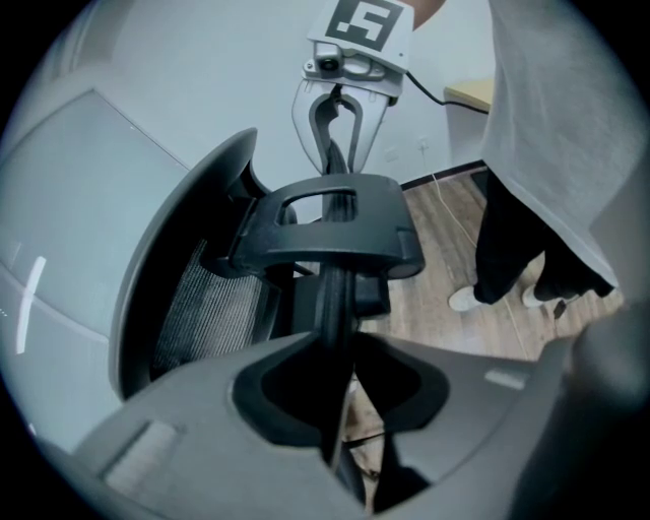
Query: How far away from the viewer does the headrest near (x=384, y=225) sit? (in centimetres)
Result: The z-distance from the camera to the headrest near (x=384, y=225) is 10.1 cm.
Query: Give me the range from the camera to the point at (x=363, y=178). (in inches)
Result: The point at (x=363, y=178) is at a depth of 4.6 in.
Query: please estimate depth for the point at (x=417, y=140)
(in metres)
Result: The point at (x=417, y=140) is at a depth of 0.924 m.
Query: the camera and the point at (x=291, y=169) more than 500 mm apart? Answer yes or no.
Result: Yes
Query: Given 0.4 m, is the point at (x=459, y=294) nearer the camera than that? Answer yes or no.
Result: No
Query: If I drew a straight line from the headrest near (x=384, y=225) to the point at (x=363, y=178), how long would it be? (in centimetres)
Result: distance from the headrest near (x=384, y=225) to the point at (x=363, y=178) is roughly 4.8 cm
